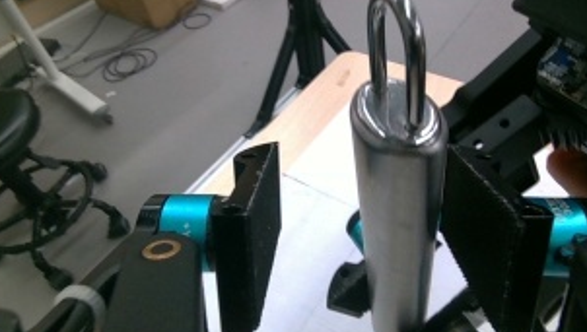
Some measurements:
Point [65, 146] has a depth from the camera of 1.6m.
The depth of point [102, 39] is 2.2m.
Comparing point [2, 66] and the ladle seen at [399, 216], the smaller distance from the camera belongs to the ladle seen at [399, 216].
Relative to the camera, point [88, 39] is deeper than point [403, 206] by 2.1m.
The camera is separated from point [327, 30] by 1.4m.
